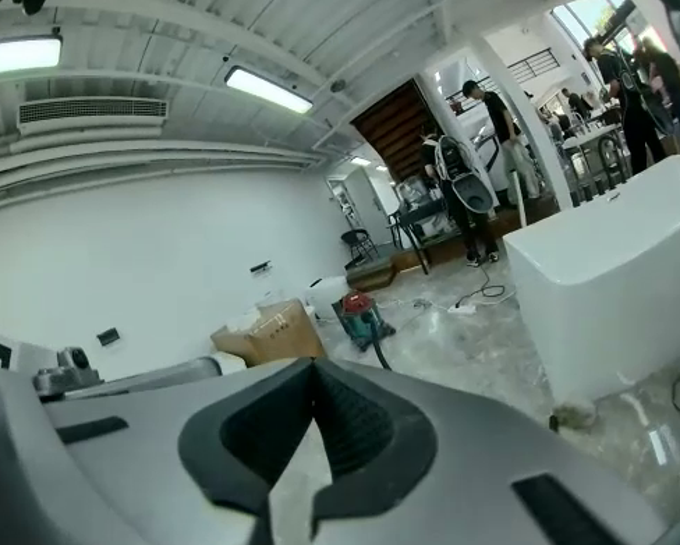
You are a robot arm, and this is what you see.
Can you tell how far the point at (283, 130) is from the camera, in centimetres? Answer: 281.1
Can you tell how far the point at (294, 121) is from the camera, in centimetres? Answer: 273.4
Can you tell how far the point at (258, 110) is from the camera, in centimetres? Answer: 211.0
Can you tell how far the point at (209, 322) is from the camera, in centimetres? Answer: 192.2
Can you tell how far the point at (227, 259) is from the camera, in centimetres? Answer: 225.7
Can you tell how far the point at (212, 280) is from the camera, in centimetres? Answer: 205.0
